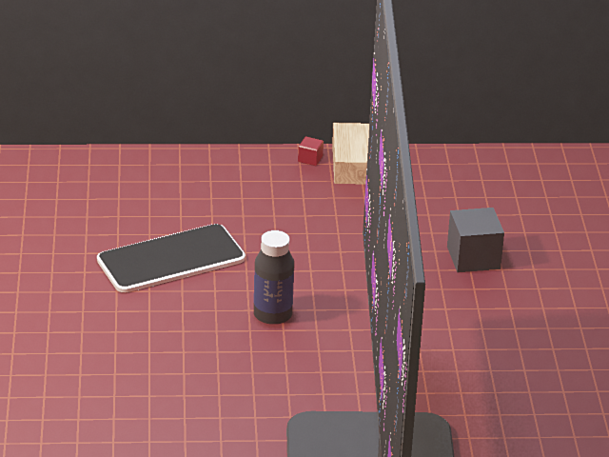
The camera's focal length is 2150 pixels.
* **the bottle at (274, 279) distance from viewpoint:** 2.34 m
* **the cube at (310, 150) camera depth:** 2.62 m
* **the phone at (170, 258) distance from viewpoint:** 2.45 m
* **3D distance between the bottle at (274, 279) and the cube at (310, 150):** 0.33 m
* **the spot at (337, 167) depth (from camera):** 2.59 m
